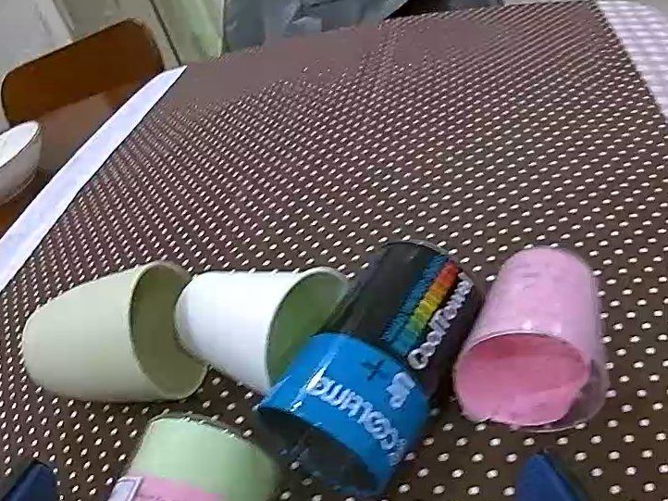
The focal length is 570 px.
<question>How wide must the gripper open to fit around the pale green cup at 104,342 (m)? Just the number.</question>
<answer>0.069</answer>
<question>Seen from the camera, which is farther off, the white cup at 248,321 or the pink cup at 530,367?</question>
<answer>white cup</answer>
